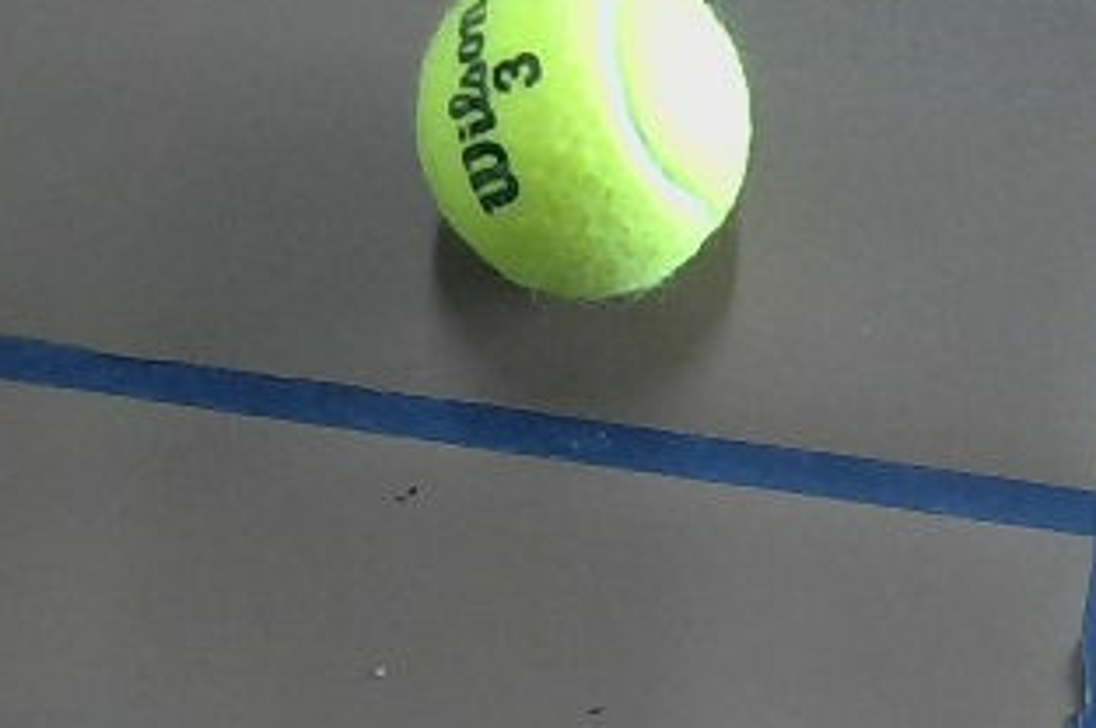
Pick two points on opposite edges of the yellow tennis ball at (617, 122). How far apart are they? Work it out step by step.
Physical span ≈ 6.4 cm
Endpoints: (418, 122), (747, 122)
Span in the image = 747 - 418 = 329 px
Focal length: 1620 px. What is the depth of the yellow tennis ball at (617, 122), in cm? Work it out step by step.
Depth = focal length * physical span / span in the image = 1620 * 6.4 / 329 = 31.5 cm
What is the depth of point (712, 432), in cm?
36.4
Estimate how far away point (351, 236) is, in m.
0.37
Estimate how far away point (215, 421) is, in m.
0.37
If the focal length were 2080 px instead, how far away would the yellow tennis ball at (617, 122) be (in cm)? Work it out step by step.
Depth = focal length * physical span / span in the image = 2080 * 6.4 / 329 = 40.5 cm
